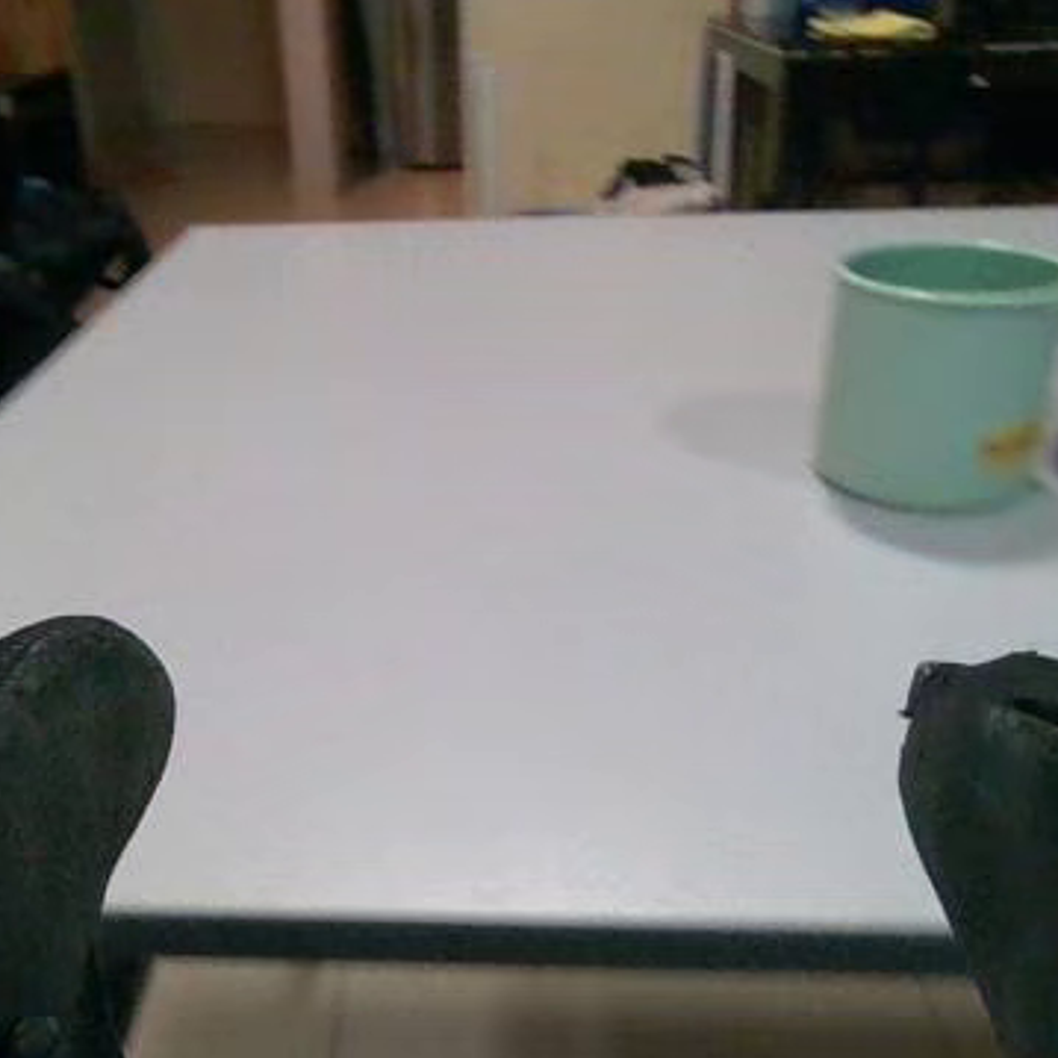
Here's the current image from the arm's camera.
How much is the width of the mug? Answer: 3 in
